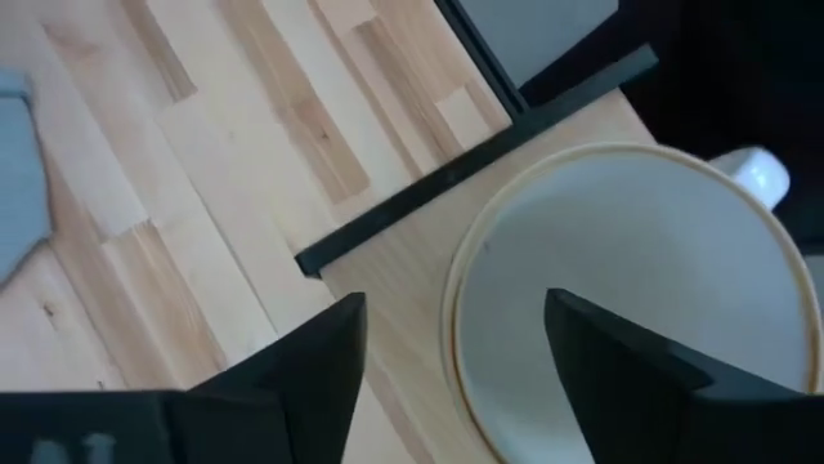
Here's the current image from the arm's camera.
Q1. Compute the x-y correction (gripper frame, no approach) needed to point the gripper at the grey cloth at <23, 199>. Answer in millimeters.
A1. 330 mm left, then 31 mm down

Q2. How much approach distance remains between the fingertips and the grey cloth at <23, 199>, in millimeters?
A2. 228 mm

